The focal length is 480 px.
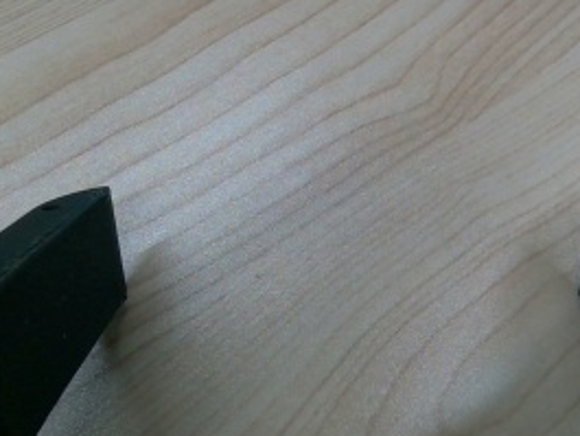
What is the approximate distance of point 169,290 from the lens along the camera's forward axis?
96mm

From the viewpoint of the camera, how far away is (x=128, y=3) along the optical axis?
125 millimetres

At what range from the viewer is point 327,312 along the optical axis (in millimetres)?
93

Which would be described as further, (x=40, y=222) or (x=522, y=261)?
(x=522, y=261)

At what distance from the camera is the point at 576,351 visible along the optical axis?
0.292 ft

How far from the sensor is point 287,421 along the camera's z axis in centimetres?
8.6

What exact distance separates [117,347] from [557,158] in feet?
0.334

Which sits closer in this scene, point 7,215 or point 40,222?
point 40,222

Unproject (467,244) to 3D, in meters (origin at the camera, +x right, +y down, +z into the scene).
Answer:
(0.037, 0.005, 0.098)

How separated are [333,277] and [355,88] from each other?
0.047 metres

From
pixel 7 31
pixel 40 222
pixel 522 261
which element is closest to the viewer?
pixel 40 222

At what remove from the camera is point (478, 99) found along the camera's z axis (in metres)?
0.111

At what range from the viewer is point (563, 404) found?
0.281 feet

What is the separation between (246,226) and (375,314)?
0.105ft

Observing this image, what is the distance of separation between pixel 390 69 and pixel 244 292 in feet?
0.213

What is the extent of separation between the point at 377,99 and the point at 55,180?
0.075 metres

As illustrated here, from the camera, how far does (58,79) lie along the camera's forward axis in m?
0.116

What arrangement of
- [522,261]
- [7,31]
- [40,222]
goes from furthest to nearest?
[7,31] → [522,261] → [40,222]

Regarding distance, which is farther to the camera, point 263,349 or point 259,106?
point 259,106

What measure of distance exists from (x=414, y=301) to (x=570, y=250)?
0.116 feet

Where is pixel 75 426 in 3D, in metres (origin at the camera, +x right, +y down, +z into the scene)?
(-0.038, 0.037, 0.087)

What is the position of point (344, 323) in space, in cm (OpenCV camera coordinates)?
(1.1, 2.0, 9.2)

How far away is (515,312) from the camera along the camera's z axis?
0.302ft
